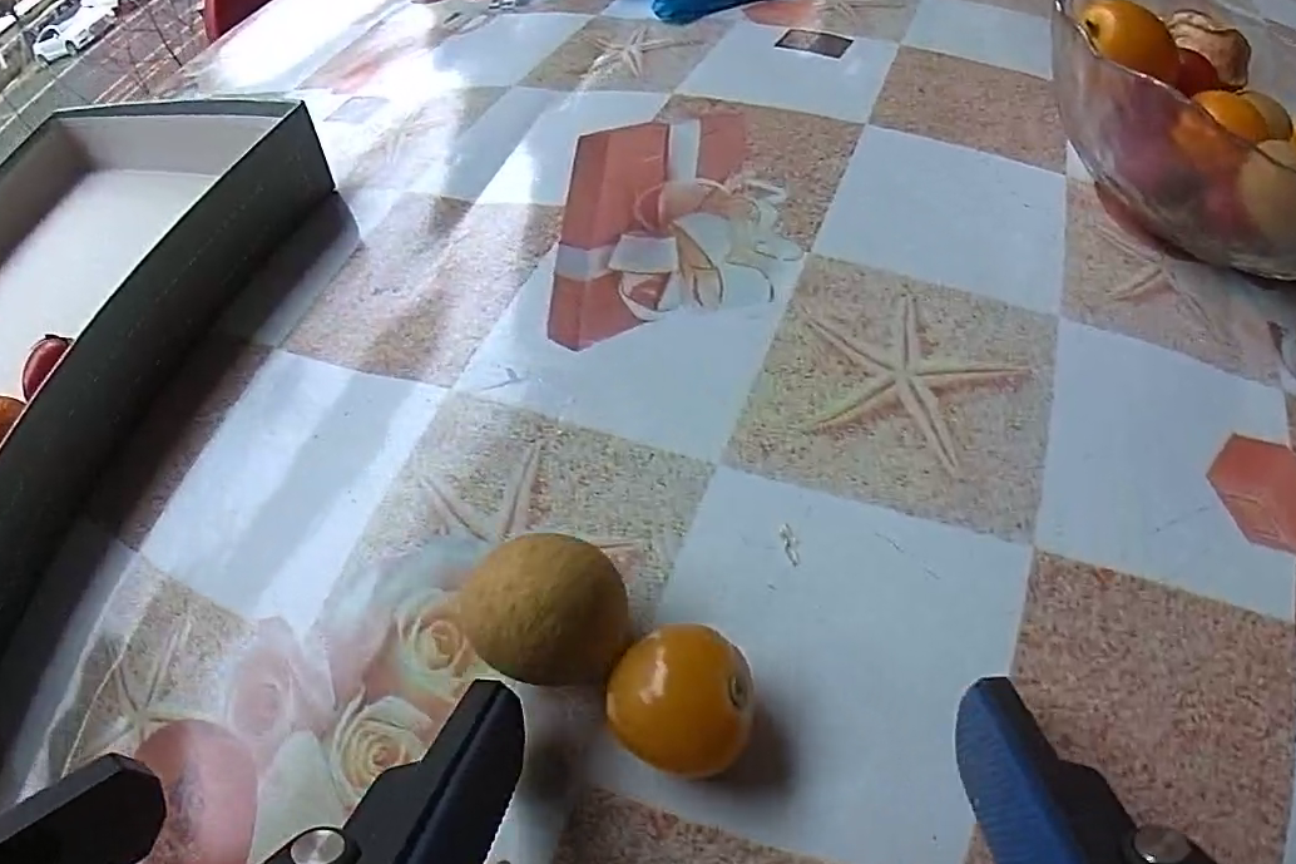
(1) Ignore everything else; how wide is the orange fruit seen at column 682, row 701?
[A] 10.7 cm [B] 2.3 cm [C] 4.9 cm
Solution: B
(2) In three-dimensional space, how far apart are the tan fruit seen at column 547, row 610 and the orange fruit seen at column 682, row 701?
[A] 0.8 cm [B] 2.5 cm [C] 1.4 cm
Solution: B
